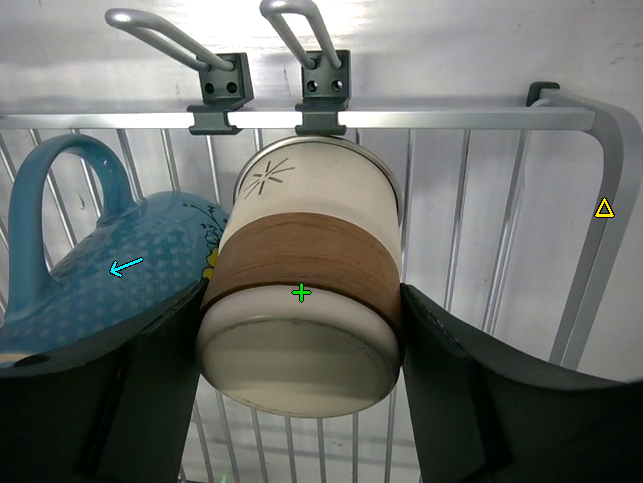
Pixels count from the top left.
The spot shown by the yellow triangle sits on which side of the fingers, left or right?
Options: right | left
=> right
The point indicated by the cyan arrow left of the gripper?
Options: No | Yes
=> Yes
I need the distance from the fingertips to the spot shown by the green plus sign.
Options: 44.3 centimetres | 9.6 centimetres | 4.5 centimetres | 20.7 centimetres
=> 4.5 centimetres
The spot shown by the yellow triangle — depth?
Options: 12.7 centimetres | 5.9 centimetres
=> 12.7 centimetres
